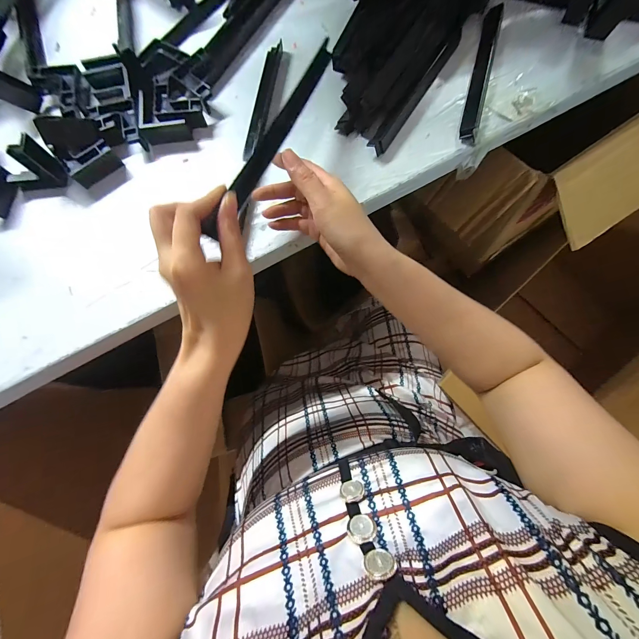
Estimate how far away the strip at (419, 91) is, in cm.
36.3
